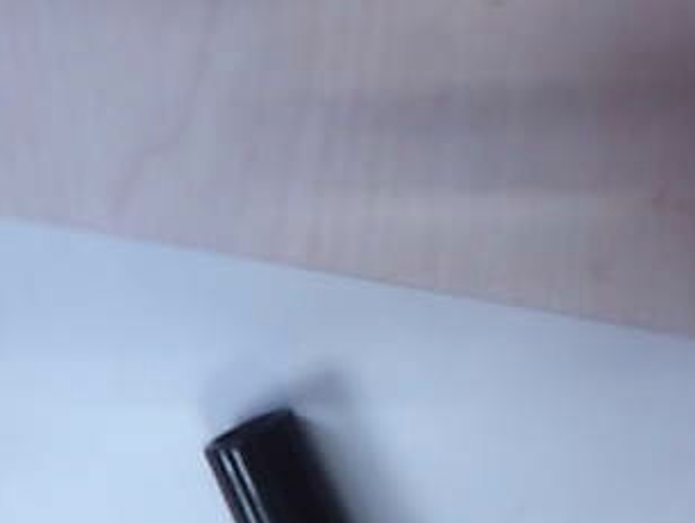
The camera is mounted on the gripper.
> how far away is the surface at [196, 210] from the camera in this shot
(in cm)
15.9
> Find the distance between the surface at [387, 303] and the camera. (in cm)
15.9
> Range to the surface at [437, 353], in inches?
6.3
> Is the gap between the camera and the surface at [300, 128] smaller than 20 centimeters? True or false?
true
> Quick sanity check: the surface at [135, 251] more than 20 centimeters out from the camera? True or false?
false
